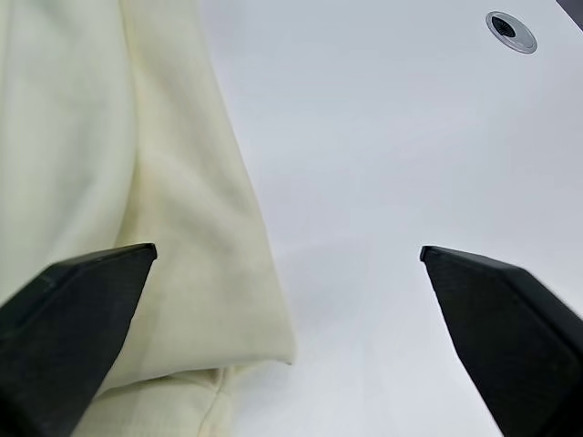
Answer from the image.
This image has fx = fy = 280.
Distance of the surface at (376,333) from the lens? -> Relative to the camera, the surface at (376,333) sits at a depth of 0.135 metres.
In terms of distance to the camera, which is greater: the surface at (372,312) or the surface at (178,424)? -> Comparing how far the surface at (372,312) and the surface at (178,424) are from the camera, the farther is the surface at (372,312).
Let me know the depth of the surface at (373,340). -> The surface at (373,340) is at a depth of 0.133 metres.
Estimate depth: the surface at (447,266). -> The surface at (447,266) has a depth from the camera of 0.086 metres.
